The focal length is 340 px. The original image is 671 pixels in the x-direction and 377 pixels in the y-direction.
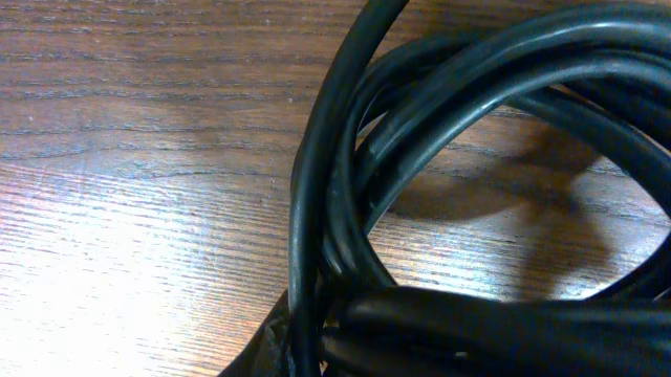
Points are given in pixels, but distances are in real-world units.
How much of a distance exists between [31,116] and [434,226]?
0.12 metres

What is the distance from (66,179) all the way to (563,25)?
0.430ft

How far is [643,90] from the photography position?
71 mm

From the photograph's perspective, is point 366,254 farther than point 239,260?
No

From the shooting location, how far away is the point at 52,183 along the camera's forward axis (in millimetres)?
99

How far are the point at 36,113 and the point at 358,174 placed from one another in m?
0.09

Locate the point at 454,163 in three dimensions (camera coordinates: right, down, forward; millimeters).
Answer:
(30, -6, 87)

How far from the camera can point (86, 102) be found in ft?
0.30

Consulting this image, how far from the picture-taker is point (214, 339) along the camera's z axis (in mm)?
109

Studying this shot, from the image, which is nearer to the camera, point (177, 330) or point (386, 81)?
point (386, 81)

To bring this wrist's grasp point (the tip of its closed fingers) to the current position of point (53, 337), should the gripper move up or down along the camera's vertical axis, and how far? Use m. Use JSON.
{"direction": "down", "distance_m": 0.018}

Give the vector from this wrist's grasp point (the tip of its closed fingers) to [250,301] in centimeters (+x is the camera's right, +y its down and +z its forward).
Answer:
(-2.5, 0.1, 0.9)

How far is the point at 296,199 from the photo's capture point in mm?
77

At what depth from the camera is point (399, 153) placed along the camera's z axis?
0.248ft

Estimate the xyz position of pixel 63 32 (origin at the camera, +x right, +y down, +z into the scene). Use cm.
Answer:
(-7.1, -4.0, 8.7)

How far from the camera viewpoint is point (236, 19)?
0.270 feet

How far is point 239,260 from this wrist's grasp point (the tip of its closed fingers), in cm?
3.1

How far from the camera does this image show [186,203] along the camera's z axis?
97 mm

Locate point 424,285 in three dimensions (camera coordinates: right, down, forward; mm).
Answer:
(25, 27, 97)

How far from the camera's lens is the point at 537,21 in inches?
2.64

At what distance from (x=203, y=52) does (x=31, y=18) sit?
4.6cm

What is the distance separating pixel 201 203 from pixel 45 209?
5.0 cm

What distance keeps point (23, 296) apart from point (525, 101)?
0.526ft

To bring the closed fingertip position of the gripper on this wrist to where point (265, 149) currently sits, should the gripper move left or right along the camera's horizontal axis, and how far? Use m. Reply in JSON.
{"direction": "left", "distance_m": 0.018}

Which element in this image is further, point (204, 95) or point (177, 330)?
point (177, 330)
